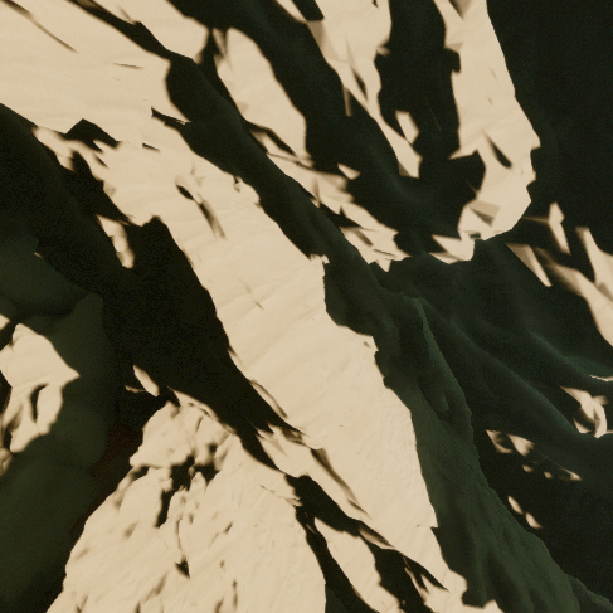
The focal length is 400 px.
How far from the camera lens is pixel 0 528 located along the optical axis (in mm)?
12091

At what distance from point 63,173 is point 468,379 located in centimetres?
2114

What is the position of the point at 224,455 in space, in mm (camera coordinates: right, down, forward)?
(-2623, 4845, 13924)

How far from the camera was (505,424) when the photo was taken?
19.4m

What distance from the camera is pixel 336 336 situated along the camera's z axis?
15.7m

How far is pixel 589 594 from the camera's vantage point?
1034 inches

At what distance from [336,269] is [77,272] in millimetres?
9988

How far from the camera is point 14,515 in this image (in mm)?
12475

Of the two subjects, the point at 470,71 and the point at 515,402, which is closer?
the point at 470,71

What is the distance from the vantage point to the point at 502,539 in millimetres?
20305

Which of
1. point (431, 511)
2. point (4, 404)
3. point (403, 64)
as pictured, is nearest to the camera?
point (403, 64)

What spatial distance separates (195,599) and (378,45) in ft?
49.1

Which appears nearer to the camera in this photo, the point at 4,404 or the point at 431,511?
the point at 4,404

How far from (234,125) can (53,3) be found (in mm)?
5714

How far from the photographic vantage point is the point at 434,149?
10.6m

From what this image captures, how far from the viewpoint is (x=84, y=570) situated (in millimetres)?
10482

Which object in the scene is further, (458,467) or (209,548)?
(458,467)

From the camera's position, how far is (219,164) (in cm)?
1280

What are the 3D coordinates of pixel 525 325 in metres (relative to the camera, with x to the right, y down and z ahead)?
(8.86, 0.72, 15.65)

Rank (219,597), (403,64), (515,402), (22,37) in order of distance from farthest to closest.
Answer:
(515,402)
(219,597)
(403,64)
(22,37)

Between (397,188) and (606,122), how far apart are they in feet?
25.8

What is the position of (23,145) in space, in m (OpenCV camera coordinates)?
(-8.48, -4.92, 12.55)

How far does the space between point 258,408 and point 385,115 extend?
966cm
